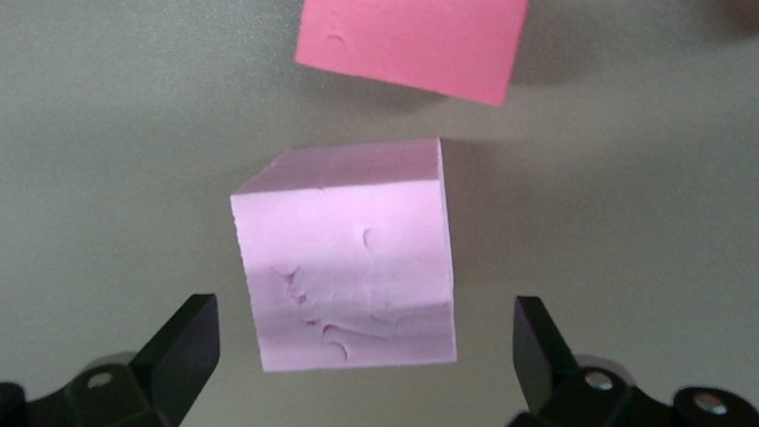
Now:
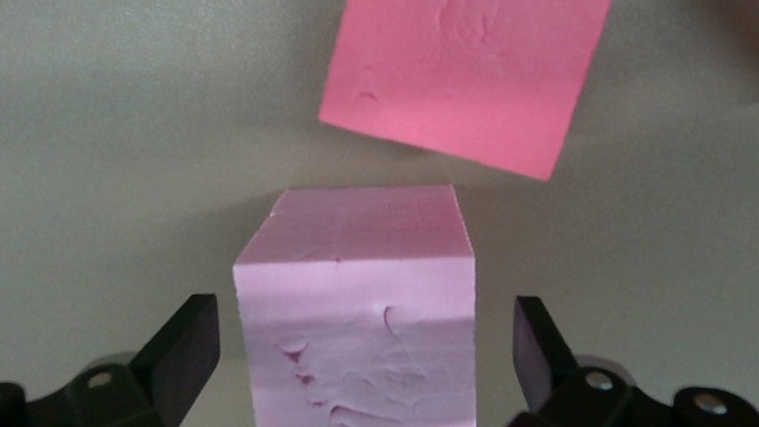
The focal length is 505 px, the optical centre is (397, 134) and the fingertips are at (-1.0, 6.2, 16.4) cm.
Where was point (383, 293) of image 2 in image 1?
[362, 217]
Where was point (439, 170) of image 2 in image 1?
[427, 126]
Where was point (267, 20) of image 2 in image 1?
out of view
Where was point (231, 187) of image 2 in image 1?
[241, 149]
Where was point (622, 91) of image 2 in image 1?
[593, 41]
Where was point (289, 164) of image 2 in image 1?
[291, 126]
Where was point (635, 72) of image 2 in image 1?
[604, 21]
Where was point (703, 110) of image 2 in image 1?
[674, 55]
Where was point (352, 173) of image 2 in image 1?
[347, 131]
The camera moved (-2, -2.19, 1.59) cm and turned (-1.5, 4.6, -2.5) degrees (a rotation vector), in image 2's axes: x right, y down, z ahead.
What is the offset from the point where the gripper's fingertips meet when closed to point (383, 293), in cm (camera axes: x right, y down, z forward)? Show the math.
Match in image 1: (362, 217)
Lens distortion: small
Without the rotation = (362, 217) rotated by (1.5, -4.6, 2.5) degrees = (318, 202)
Shift in y = 202 - 293 = -91 px
Pixels from centre = 202 - 134 = 68 px
Depth = (focal length * move down - pixels from centre * move ahead) / shift = (505 * (-2.19) - 68 * 1.59) / (-91) = (-1105.95 - 108.12) / (-91) = -1214.07 / (-91) = 13.3 cm
Right of the camera = (x - centre x) * depth / focal length = (383 - 397) * 13.3 / 505 = -0.4 cm
Down from the camera = (y - centre y) * depth / focal length = (293 - 134) * 13.3 / 505 = 4.2 cm
From the fingertips = (right, down, depth) - fingertips = (-0.4, 4.2, 13.3) - (-1.0, 6.2, 16.4) = (0.6, -2.0, -3.1) cm
Between the fingers? no
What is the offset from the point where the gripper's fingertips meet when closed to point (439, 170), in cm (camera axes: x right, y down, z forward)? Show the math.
Match in image 1: (427, 126)
Lens distortion: small
Without the rotation = (427, 126) rotated by (1.5, -4.6, 2.5) degrees = (387, 113)
Shift in y = 113 - 170 = -57 px
Pixels from centre = 113 - 134 = -21 px
Depth = (focal length * move down - pixels from centre * move ahead) / shift = (505 * (-2.19) - (-21) * 1.59) / (-57) = (-1105.95 - (-33.39)) / (-57) = -1072.56 / (-57) = 18.8 cm
Right of the camera = (x - centre x) * depth / focal length = (439 - 397) * 18.8 / 505 = 1.6 cm
Down from the camera = (y - centre y) * depth / focal length = (170 - 134) * 18.8 / 505 = 1.3 cm
From the fingertips = (right, down, depth) - fingertips = (1.6, 1.3, 18.8) - (-1.0, 6.2, 16.4) = (2.6, -4.9, 2.4) cm
Between the fingers? no
